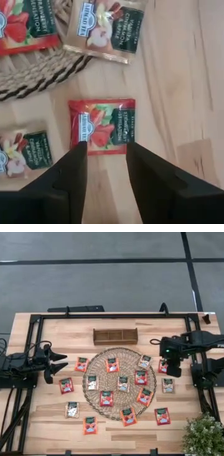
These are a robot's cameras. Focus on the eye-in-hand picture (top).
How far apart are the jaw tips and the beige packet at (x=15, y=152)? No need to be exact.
About 15 cm.
